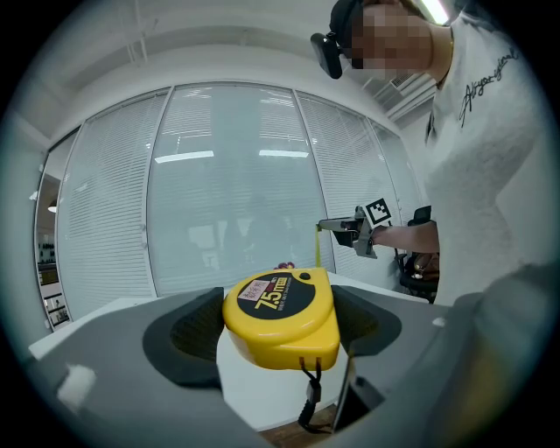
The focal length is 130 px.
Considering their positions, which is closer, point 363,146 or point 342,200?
point 342,200

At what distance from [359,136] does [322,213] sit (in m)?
1.109

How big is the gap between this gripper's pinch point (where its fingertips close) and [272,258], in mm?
634

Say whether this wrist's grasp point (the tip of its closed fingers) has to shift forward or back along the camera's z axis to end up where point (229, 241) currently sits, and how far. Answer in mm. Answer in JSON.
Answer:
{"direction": "forward", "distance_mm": 554}

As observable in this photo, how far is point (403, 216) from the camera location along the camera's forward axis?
1.250 metres

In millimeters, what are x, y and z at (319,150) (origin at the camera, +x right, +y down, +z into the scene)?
(307, -564, 934)

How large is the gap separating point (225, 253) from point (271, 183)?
47.7 cm

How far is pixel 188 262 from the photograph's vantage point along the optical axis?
0.585 meters

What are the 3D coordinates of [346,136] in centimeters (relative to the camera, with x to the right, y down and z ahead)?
(64.6, -86.0, 108.6)

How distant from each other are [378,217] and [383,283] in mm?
1216

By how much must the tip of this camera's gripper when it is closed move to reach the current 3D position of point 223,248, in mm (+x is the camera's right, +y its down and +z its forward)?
(-304, 77, 540)

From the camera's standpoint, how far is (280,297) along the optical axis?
92mm

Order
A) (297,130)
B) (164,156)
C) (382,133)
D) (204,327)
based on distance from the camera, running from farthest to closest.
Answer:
(382,133) > (297,130) > (164,156) > (204,327)

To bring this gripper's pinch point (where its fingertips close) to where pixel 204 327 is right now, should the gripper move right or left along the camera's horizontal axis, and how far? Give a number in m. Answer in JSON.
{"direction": "left", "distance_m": 0.064}

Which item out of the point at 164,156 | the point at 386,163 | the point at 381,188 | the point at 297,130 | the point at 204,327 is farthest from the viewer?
the point at 386,163

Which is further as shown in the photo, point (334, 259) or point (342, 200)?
point (342, 200)

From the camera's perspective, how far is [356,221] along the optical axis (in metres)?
0.327

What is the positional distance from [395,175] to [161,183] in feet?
7.447

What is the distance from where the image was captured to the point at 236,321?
0.076 meters

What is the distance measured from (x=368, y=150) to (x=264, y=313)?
1.712 m

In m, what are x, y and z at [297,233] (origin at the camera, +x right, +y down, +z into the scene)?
(0.100, 0.061, 0.787)

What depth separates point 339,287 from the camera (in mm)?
93

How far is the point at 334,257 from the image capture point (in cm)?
84.3

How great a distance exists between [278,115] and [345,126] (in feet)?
2.469

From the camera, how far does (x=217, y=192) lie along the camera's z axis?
67.0 cm

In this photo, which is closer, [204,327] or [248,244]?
[204,327]

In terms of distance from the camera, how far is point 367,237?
0.301 m
